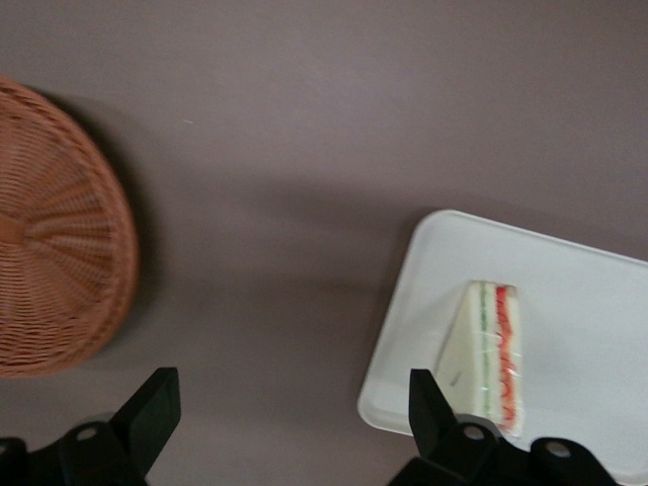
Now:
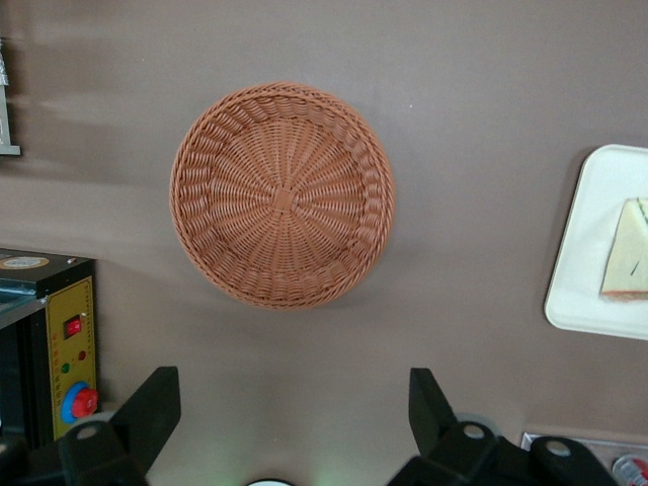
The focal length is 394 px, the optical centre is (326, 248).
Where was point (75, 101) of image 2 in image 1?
out of view
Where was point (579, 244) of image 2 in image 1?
[407, 329]
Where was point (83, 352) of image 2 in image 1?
out of view
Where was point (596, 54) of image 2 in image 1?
[441, 82]
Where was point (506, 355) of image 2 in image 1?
[313, 448]
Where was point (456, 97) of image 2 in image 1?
[248, 117]
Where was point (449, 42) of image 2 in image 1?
[238, 36]
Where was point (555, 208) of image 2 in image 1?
[379, 279]
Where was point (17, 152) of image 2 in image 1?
out of view
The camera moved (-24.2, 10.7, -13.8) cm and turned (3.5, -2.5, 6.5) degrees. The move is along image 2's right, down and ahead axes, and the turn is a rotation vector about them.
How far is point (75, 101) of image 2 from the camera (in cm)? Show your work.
In image 1: out of view, so can't triangulate
Estimated depth ~ 54.1 cm
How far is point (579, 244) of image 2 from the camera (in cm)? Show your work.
In image 1: (407, 329)
Lens distortion: small
Corrected for the turn = (407, 329) rotated by (-3.5, 2.5, -6.5) degrees = (437, 344)
Disparity in x = 437 - 579 = -142 px
Pixels from centre = 437 - 326 = 111 px
Depth = (focal length * move right - pixels from centre * move ahead) / disparity = (394 * (-24.2) - 111 * (-13.8)) / (-142) = (-9534.8 - (-1531.8)) / (-142) = -8003 / (-142) = 56.4 cm
